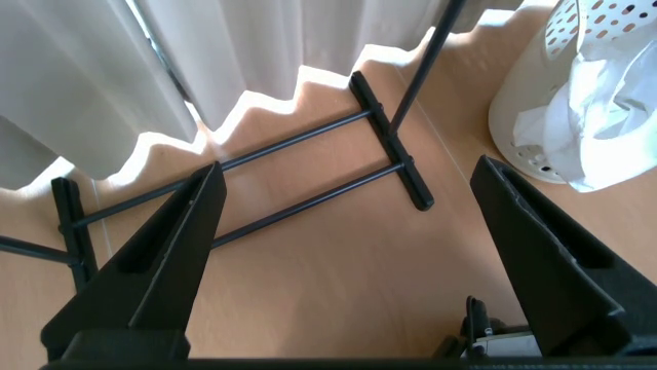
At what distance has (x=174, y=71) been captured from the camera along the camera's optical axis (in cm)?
60.8

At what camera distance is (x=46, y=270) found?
2.393ft

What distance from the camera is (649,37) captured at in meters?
0.503

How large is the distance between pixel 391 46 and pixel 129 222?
0.816m

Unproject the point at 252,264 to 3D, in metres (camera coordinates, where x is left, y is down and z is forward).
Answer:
(0.165, 0.179, 0.756)

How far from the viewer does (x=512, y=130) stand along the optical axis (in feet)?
2.603

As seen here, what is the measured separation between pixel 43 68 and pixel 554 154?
87.4 cm

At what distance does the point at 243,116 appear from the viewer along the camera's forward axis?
2.900ft

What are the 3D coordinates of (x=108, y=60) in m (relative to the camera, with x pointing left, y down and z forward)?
(0.369, -0.213, 0.565)

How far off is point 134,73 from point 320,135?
17.31 inches

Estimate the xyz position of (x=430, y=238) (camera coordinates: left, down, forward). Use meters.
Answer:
(-0.251, 0.128, 0.797)

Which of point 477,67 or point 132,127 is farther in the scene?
point 477,67

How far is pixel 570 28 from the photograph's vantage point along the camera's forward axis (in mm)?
593

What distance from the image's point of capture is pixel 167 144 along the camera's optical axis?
0.844 metres

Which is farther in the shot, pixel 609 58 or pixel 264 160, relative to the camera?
pixel 264 160

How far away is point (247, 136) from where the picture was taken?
2.846ft

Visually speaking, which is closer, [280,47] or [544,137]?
[544,137]

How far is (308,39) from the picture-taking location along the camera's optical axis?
0.806 meters

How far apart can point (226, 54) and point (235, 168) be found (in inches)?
10.51

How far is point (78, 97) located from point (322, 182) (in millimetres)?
524

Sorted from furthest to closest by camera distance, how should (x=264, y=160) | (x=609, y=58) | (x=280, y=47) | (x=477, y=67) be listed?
(x=477, y=67) → (x=264, y=160) → (x=280, y=47) → (x=609, y=58)

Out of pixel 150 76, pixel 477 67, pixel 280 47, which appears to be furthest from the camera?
pixel 477 67

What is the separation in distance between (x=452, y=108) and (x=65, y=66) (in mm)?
873
